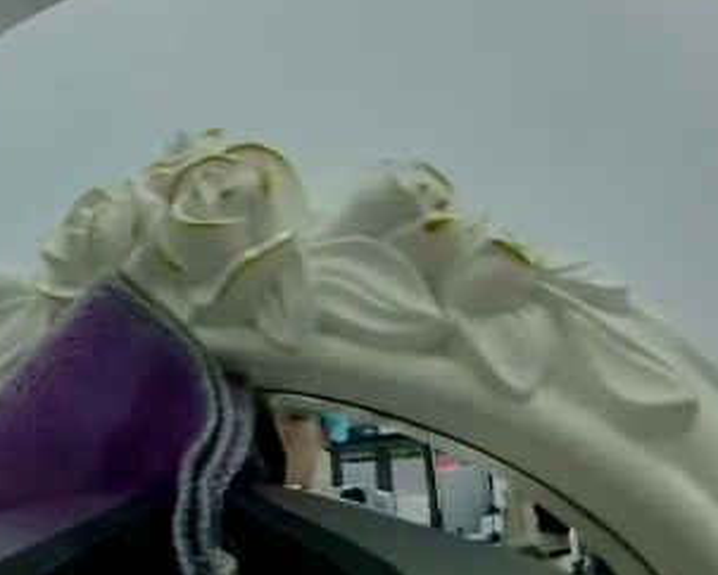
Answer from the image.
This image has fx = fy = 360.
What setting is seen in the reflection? A cluttered indoor room
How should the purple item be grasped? Gently, by its edge
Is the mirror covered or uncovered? Partly covered
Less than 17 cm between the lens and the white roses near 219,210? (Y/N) Y
